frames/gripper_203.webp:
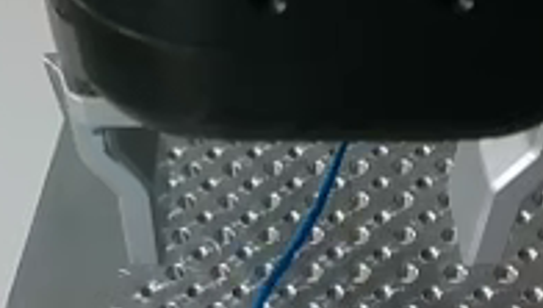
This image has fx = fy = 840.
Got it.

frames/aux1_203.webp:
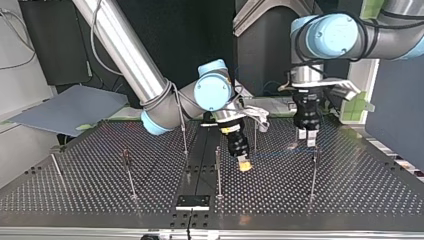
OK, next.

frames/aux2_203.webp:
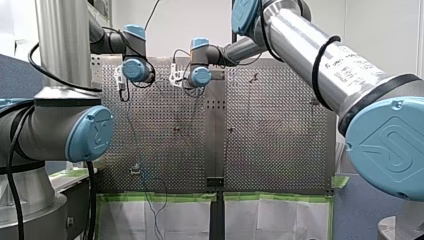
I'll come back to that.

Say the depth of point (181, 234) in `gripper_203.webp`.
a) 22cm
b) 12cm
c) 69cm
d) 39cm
d

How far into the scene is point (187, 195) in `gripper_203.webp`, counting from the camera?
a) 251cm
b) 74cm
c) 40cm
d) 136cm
c

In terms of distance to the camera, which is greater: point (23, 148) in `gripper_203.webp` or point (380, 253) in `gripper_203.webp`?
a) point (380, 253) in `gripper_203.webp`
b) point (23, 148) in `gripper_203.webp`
b

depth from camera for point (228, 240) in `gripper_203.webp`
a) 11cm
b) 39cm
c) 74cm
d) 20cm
b

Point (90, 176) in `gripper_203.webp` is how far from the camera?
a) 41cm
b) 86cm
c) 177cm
a

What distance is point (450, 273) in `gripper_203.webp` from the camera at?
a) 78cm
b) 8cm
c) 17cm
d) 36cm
d

